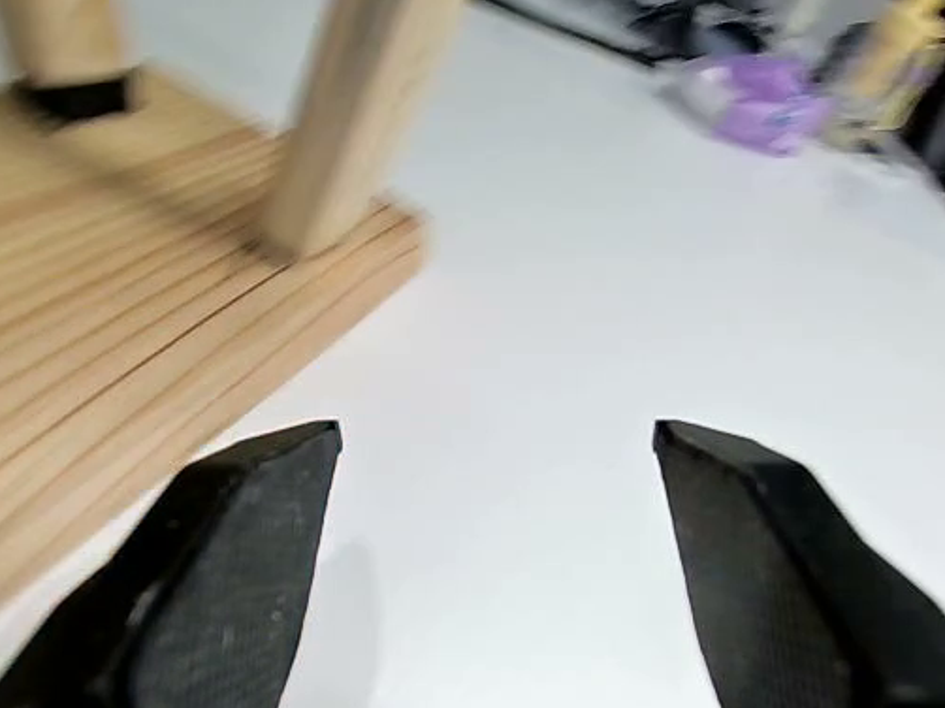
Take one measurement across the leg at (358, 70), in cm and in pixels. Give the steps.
Actual size ≈ 3.3 cm
Endpoints: (313, 49), (416, 99)
Apparent size = sqrt((416 - 313)^2 + (99 - 49)^2) = 114 px
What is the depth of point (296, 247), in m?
0.178
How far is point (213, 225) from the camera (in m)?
0.181
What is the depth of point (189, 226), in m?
0.176
